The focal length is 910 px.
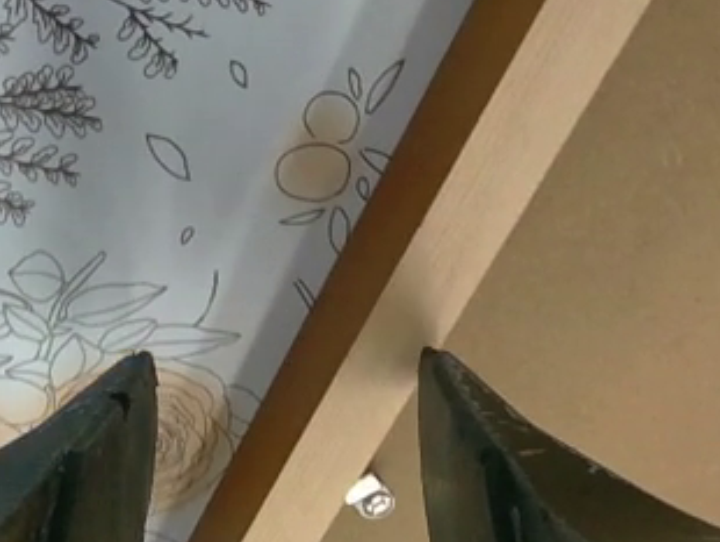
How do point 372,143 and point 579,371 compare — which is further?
point 579,371

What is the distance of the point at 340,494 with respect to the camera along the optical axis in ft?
0.545

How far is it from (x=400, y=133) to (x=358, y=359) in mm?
38

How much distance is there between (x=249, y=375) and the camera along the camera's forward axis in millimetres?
172

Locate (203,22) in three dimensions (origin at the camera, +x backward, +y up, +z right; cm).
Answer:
(-13.5, 3.7, -2.4)

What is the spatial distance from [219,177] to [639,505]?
8.7 cm

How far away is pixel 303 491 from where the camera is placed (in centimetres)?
16.4

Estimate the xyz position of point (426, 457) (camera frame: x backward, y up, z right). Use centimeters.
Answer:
(-13.8, -2.8, 1.0)

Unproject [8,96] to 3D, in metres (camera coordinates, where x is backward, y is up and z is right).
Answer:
(-0.134, 0.026, -0.053)

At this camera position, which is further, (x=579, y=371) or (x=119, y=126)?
(x=579, y=371)

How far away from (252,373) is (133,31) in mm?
69

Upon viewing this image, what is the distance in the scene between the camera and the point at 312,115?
14.7 cm

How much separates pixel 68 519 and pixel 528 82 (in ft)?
0.284

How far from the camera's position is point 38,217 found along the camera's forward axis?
0.145 m

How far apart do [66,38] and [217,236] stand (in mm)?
41

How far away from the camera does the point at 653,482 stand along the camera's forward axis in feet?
0.655

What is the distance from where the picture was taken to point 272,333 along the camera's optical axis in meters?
0.169

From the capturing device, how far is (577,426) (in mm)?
186

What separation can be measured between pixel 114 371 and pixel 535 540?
0.075m

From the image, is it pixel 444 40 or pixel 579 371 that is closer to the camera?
pixel 444 40

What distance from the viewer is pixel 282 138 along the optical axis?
148 mm

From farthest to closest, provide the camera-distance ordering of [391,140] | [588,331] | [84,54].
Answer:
[588,331] > [391,140] > [84,54]

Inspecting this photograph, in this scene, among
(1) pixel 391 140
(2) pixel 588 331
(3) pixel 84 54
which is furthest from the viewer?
(2) pixel 588 331
